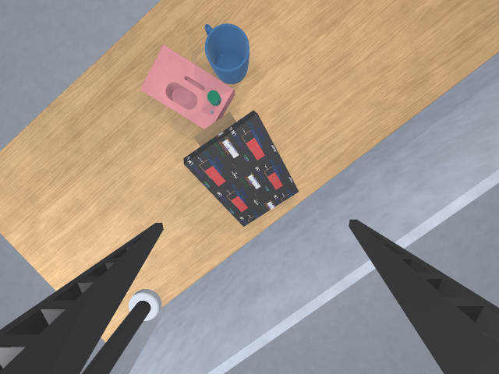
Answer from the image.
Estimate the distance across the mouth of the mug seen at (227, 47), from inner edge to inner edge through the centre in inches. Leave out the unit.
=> 3.4
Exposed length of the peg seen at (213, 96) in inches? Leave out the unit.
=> 1.0
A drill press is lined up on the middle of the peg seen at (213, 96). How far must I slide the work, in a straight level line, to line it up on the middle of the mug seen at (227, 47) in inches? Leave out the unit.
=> 3.9
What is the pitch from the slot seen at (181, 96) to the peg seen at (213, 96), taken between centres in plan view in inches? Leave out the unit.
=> 3.3
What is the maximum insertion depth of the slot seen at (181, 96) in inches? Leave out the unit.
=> 1.5
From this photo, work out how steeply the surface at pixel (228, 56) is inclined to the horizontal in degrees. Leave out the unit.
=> 0
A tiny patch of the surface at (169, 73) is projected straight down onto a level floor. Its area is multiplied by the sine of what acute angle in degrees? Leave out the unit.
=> 90
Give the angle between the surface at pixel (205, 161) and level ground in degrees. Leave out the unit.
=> 33
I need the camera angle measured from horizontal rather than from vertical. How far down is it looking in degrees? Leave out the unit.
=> 83
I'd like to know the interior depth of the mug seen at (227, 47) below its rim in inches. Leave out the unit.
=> 3.5
